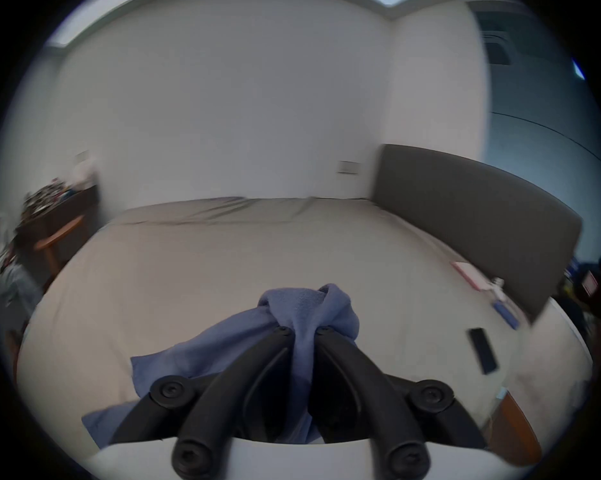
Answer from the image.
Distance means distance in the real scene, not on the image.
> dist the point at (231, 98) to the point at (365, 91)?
Around 97.9 cm, point to point.
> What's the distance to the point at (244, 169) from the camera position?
The depth is 112.6 cm.
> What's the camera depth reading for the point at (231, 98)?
The depth is 87.2 cm.
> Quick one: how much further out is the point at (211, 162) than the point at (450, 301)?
Close to 58.4 cm.
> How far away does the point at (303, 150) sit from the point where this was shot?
It's about 117.7 cm away.
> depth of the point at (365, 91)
Depth: 104.0 cm.
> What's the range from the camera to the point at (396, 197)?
Close to 117.6 cm.
